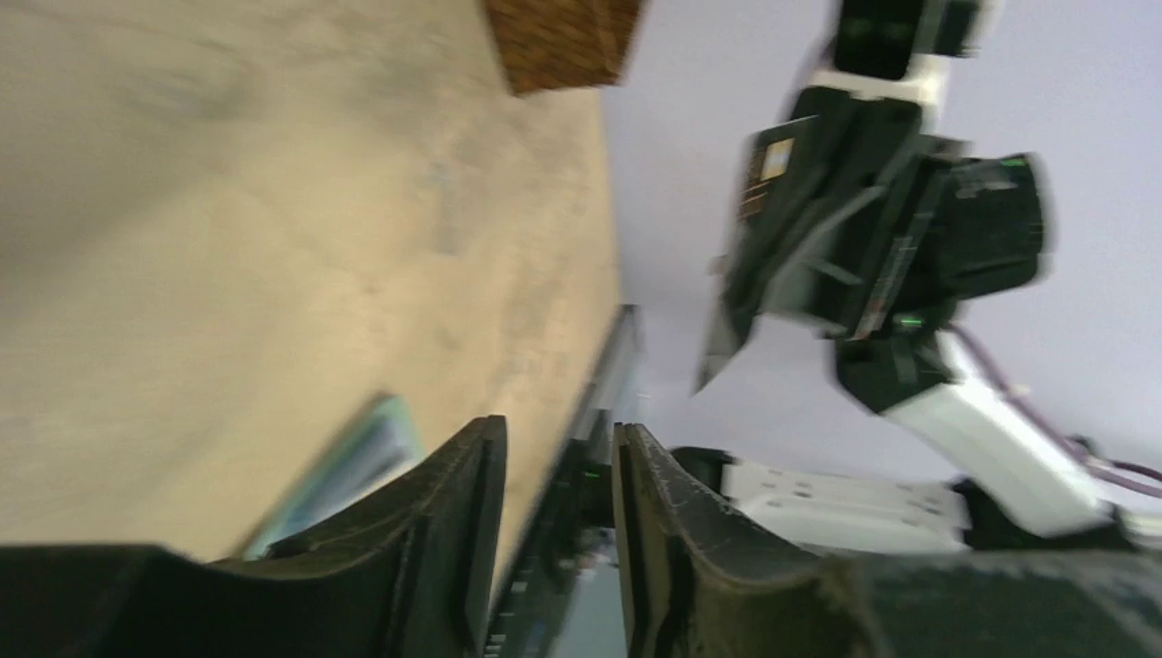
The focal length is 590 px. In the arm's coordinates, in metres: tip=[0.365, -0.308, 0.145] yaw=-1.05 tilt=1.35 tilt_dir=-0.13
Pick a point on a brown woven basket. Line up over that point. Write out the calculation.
Brown woven basket: at (562, 37)
Spot straight below the gripper: (182, 409)
Offset right in the picture ≈ 0.207 m
Offset up in the picture ≈ 0.226 m
Picture right, in the arm's axes = (cos(yaw), sin(yaw)) = (cos(-1.05), sin(-1.05)) = (0.498, -0.867)
Picture up, in the arm's axes = (-sin(yaw), cos(yaw)) = (0.867, 0.498)
Move = offset right * picture right + offset up * picture up = 0.207 * (0.498, -0.867) + 0.226 * (0.867, 0.498) = (0.299, -0.067) m
New position = tip + move = (0.365, -0.308) + (0.299, -0.067) = (0.664, -0.375) m
Length of the move = sqrt(0.299^2 + (-0.067)^2) = 0.306 m
Lined up already (within 0.02 m)? 0.306 >= 0.02, so no
